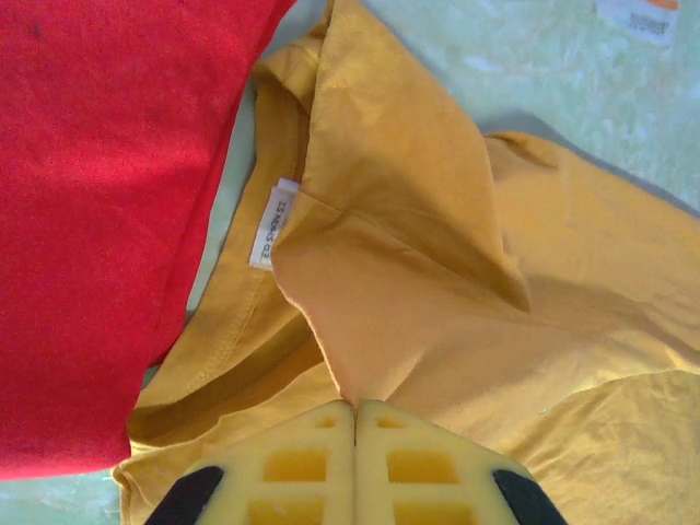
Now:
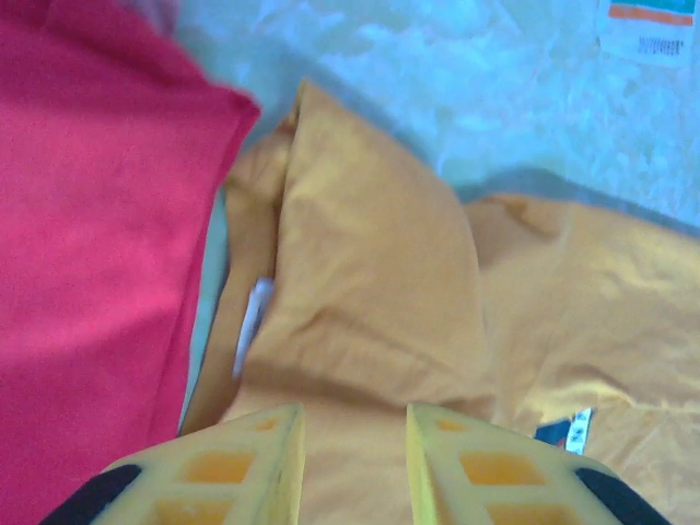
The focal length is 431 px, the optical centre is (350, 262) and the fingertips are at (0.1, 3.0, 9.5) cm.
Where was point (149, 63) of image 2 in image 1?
out of view
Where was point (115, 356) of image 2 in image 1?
[142, 202]
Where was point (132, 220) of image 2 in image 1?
[182, 61]
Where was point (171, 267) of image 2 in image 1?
[209, 115]
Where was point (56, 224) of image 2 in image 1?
[109, 52]
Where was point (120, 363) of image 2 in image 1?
[147, 211]
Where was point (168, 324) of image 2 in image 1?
[199, 185]
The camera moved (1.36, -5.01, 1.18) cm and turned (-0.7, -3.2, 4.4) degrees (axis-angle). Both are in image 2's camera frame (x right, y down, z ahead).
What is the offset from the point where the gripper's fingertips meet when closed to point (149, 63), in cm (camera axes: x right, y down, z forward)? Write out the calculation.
Same point in image 1: out of view, so can't triangulate
Estimated depth ≈ 11.8 cm
Right of the camera = (x - centre x) * depth / focal length = (149 - 350) * 11.8 / 431 = -5.5 cm
Down from the camera = (y - centre y) * depth / focal length = (63 - 262) * 11.8 / 431 = -5.4 cm
From the fingertips = (right, down, depth) - fingertips = (-5.5, -5.4, 11.8) - (0.1, 3.0, 9.5) = (-5.6, -8.4, 2.3) cm
Is that point where the fingertips would close? no
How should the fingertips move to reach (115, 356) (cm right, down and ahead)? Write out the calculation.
Same point in image 1: (142, 202)
Lens distortion: small
With the camera's turn undone = (142, 202) rotated by (0.7, 3.2, -4.4) degrees = (167, 213)
Shift in y = 213 - 356 = -143 px
Pixels from centre = 213 - 262 = -49 px
Depth = (focal length * move down - pixels from centre * move ahead) / shift = (431 * (-5.01) - (-49) * 1.18) / (-143) = (-2159.31 - (-57.82)) / (-143) = -2101.49 / (-143) = 14.7 cm
Right of the camera = (x - centre x) * depth / focal length = (115 - 350) * 14.7 / 431 = -8.0 cm
Down from the camera = (y - centre y) * depth / focal length = (356 - 262) * 14.7 / 431 = 3.2 cm
From the fingertips = (right, down, depth) - fingertips = (-8.0, 3.2, 14.7) - (0.1, 3.0, 9.5) = (-8.1, 0.2, 5.2) cm
Is that point where the fingertips would close? no
